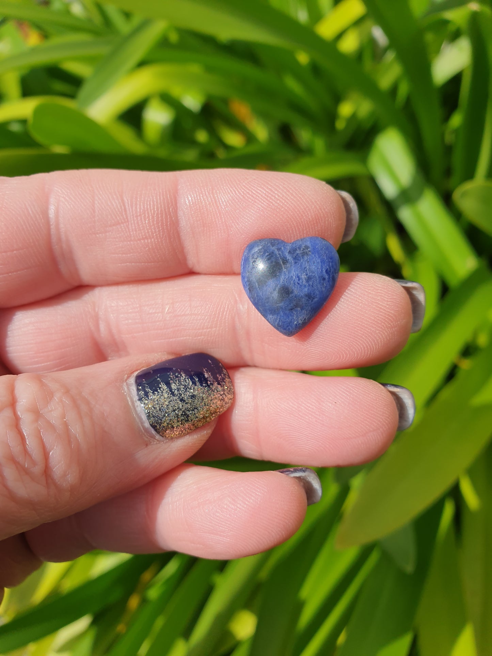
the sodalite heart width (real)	1.5 cm
